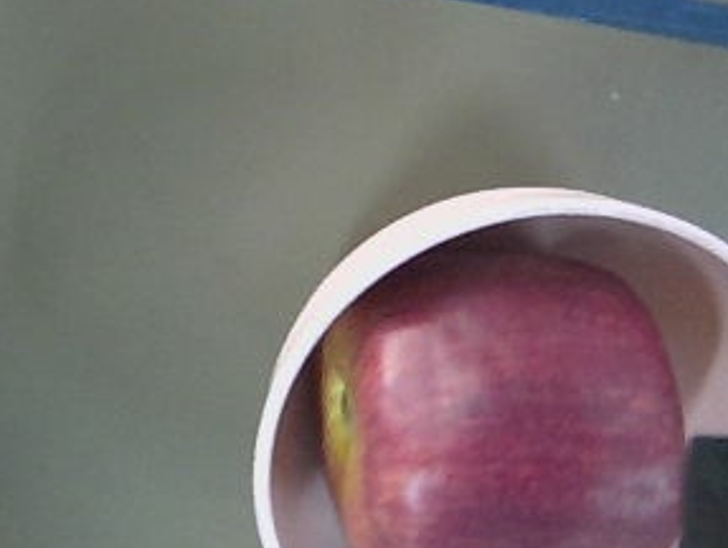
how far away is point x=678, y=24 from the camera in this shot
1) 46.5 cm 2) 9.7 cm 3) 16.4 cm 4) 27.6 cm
4) 27.6 cm
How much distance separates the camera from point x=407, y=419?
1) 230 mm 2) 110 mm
1) 230 mm
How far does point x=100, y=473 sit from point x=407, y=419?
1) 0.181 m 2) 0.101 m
2) 0.101 m
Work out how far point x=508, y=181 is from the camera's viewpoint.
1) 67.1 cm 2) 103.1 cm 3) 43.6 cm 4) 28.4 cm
4) 28.4 cm
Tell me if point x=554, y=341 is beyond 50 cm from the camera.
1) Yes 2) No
2) No
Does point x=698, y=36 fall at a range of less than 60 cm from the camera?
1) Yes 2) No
1) Yes
